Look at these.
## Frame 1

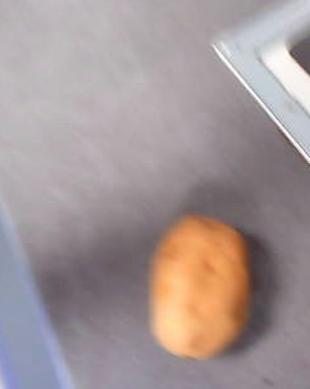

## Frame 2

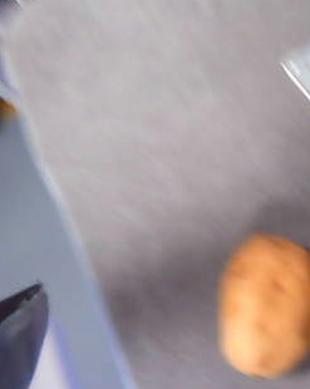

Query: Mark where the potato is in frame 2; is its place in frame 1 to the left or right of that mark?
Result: left
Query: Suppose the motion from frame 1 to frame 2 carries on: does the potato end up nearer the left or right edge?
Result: right
